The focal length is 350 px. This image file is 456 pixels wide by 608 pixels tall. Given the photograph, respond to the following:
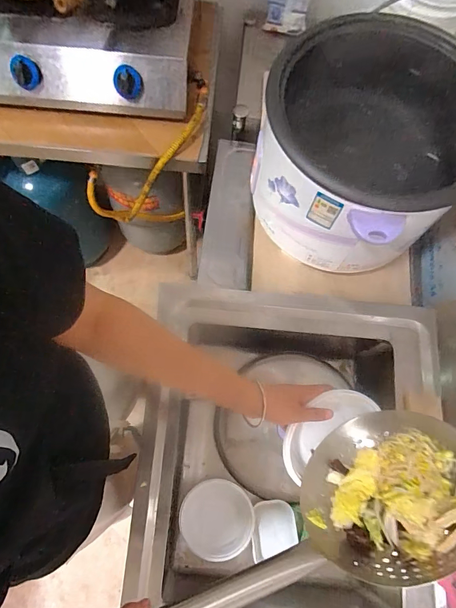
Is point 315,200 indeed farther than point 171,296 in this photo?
No

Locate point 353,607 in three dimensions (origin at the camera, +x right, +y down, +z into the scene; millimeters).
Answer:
(222, 539, 558)

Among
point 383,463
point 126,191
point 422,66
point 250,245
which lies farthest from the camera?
point 126,191

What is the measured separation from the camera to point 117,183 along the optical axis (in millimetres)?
1166

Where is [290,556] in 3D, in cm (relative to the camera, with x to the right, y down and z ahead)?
(7.3, 29.7, 37.2)

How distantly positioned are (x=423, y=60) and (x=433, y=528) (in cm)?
73.6

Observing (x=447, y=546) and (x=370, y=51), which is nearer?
(x=447, y=546)

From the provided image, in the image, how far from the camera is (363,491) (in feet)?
1.456

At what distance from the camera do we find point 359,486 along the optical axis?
451 millimetres

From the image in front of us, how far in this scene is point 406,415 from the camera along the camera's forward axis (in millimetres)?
468

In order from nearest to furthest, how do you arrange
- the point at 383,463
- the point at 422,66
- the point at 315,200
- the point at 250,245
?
1. the point at 383,463
2. the point at 315,200
3. the point at 422,66
4. the point at 250,245

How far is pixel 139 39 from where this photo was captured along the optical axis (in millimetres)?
847

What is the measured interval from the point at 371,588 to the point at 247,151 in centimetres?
100.8

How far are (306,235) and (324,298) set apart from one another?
0.149 metres

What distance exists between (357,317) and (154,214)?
815mm

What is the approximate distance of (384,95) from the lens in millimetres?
718

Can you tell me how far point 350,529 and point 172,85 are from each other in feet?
2.988

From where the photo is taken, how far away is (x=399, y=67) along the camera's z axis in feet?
2.302

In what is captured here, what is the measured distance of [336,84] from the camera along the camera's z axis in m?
0.721

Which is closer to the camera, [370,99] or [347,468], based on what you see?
[347,468]

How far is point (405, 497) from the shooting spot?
1.304 ft

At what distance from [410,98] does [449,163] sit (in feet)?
0.569

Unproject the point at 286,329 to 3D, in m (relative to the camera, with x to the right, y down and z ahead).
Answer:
(0.115, 0.060, 0.709)
